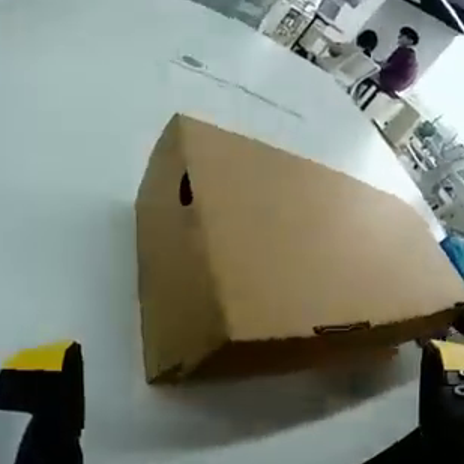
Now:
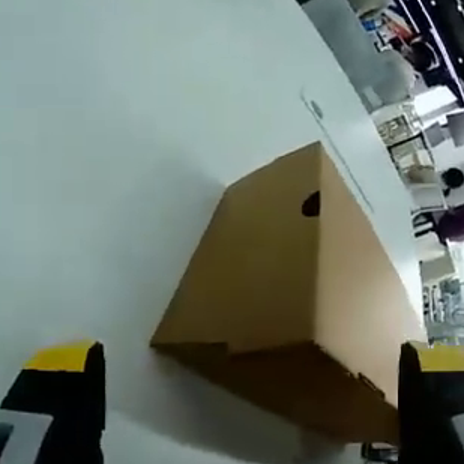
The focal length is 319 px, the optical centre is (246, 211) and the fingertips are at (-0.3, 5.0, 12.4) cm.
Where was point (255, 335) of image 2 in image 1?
[196, 346]
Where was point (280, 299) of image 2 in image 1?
[197, 297]
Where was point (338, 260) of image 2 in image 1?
[236, 228]
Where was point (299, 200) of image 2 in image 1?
[177, 190]
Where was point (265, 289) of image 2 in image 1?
[185, 290]
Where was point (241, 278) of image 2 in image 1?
[168, 286]
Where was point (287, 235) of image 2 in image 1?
[179, 231]
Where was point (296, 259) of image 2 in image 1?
[192, 254]
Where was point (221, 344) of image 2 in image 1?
[180, 359]
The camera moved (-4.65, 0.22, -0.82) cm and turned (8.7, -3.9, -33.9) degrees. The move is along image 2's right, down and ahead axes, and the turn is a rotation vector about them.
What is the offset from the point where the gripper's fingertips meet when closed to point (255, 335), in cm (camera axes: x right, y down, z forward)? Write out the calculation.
Same point in image 1: (196, 346)
Lens distortion: large, but it has little effect on this depth
Corrected for the turn = (196, 346) rotated by (-8.7, 3.9, 33.9) degrees = (130, 353)
Parallax in x = 130 - 255 = -125 px
Pixels from centre = 130 - 246 = -116 px
Depth = (focal length * move right - pixels from centre * move ahead) / parallax = (319 * (-4.65) - (-116) * (-0.82)) / (-125) = (-1483.35 - 95.12) / (-125) = -1578.47 / (-125) = 12.6 cm
Right of the camera ≈ 0.4 cm
Down from the camera ≈ 5.2 cm
Offset = (right, down, depth) - fingertips = (0.4, 5.2, 12.6) - (-0.3, 5.0, 12.4) = (0.7, 0.2, 0.2) cm
Would the fingertips close on that exact spot? yes
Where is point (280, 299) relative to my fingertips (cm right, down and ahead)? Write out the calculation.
Same point in image 1: (197, 297)
Lens distortion: small
Corrected for the turn = (197, 297) rotated by (-8.7, 3.9, 33.9) degrees = (161, 309)
Parallax in x = 161 - 280 = -119 px
Pixels from centre = 161 - 246 = -85 px
Depth = (focal length * move right - pixels from centre * move ahead) / parallax = (319 * (-4.65) - (-85) * (-0.82)) / (-119) = (-1483.35 - 69.7) / (-119) = -1553.05 / (-119) = 13.1 cm
Right of the camera = (x - centre x) * depth / focal length = (280 - 246) * 13.1 / 319 = 1.4 cm
Down from the camera = (y - centre y) * depth / focal length = (299 - 211) * 13.1 / 319 = 3.6 cm
Offset = (right, down, depth) - fingertips = (1.4, 3.6, 13.1) - (-0.3, 5.0, 12.4) = (1.7, -1.4, 0.7) cm
Would the fingertips close on that exact spot? maybe
